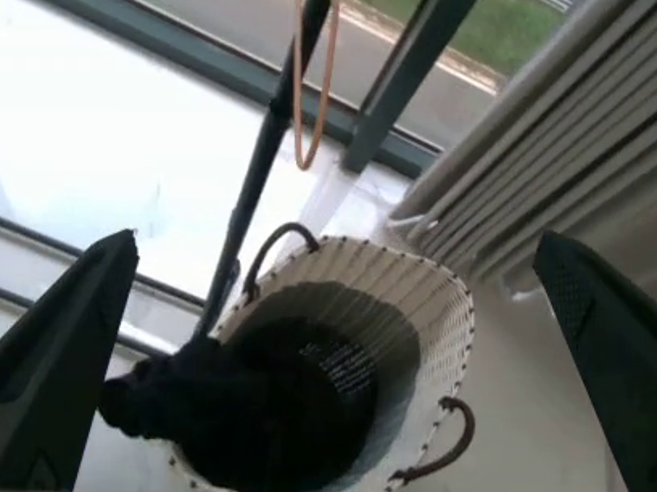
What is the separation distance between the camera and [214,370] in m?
0.719

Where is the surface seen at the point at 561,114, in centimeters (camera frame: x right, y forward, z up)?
(47.9, 111.1, 27.0)

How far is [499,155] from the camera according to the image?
1.229m

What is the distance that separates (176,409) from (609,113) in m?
0.995

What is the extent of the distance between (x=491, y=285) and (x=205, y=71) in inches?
40.71

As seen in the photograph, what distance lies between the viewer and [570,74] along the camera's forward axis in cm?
105.5

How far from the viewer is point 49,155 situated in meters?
1.244

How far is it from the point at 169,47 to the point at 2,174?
1.871ft

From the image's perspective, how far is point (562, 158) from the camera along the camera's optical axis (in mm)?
1177

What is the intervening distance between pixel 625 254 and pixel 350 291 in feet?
2.640

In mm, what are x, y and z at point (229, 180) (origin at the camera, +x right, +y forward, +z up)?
(-263, 1386, 173)

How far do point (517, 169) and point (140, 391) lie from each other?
0.952 m

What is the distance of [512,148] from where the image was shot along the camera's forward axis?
1212 millimetres

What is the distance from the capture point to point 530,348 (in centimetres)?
152.4

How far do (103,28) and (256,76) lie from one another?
45.2 centimetres

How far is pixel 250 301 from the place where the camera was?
2.670ft

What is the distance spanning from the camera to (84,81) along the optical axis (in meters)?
1.361

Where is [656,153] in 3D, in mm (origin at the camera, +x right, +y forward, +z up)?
(672, 1114, 190)
